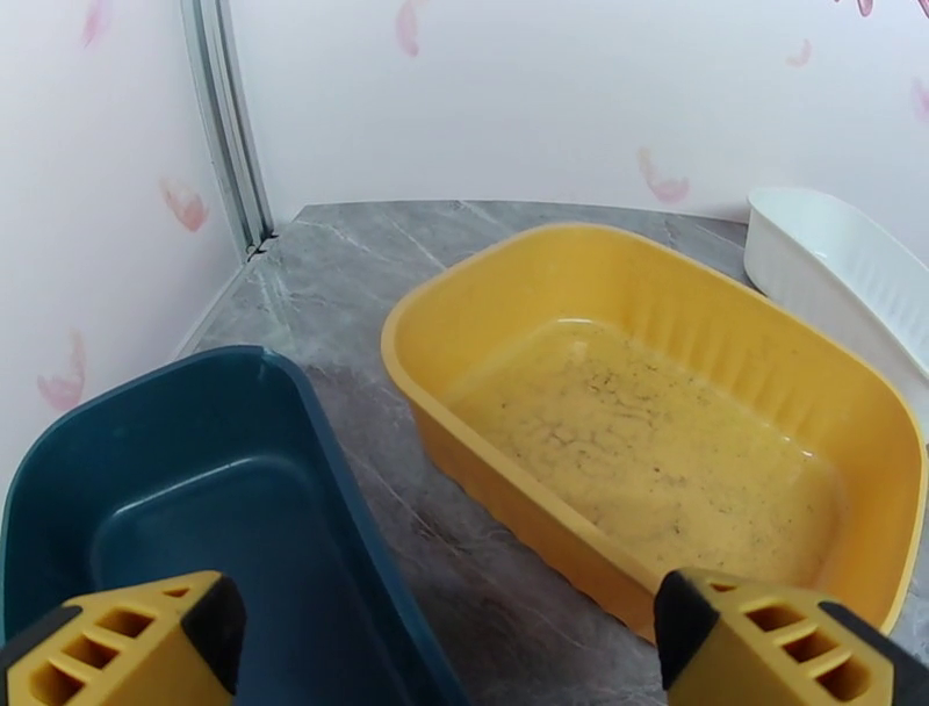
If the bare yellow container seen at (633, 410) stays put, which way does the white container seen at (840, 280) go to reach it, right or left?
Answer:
left
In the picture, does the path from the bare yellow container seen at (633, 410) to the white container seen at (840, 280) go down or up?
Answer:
up
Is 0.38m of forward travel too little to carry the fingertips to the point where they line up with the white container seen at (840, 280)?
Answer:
no
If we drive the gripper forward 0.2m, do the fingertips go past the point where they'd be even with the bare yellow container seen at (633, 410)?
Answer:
yes
